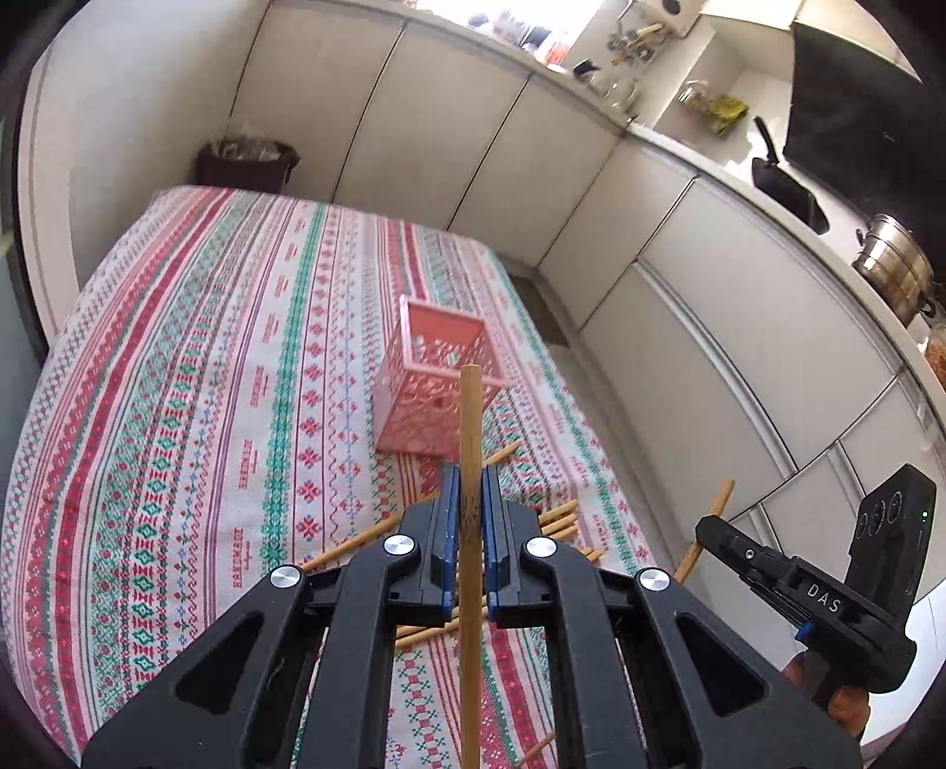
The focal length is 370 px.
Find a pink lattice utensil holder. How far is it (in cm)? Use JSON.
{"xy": [415, 396], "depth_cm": 23.9}
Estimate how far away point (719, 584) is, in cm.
58.6
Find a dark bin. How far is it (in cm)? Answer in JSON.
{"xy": [214, 172], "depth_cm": 56.9}
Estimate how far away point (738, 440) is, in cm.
62.3
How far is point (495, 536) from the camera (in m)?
0.083
